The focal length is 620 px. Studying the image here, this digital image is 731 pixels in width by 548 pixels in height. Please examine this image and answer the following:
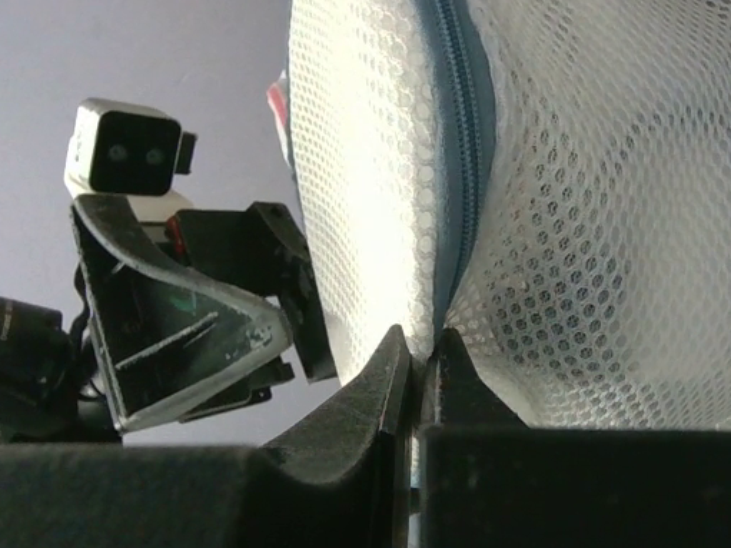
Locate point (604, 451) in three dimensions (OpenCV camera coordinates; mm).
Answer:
(13, 10, 32)

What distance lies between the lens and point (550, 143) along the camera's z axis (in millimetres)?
119

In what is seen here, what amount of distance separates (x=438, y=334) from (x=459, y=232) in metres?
0.022

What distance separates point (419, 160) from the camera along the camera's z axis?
0.379 feet

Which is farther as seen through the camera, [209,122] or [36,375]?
[209,122]

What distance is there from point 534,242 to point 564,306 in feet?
0.056

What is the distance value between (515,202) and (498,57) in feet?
0.092

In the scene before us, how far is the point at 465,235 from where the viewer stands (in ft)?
0.386

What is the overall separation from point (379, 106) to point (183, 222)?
8.01 inches

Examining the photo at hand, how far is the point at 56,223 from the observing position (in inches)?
29.04

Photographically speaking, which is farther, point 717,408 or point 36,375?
point 36,375

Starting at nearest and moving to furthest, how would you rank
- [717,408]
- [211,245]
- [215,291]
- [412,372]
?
[412,372] → [717,408] → [215,291] → [211,245]

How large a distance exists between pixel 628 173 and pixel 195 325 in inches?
6.92

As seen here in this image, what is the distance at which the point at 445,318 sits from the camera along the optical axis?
0.408ft

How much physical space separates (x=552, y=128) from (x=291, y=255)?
209mm

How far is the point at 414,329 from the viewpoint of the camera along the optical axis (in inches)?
4.94

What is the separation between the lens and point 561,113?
120 millimetres

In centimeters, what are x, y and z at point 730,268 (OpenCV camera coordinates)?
(8.6, -0.1, 13.7)

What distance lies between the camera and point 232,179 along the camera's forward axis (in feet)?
2.528

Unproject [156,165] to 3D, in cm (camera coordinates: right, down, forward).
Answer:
(-10.4, -5.5, 33.1)

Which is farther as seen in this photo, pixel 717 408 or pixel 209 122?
pixel 209 122

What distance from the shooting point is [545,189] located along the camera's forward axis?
12.1 cm

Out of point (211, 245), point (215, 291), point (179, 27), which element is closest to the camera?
point (215, 291)
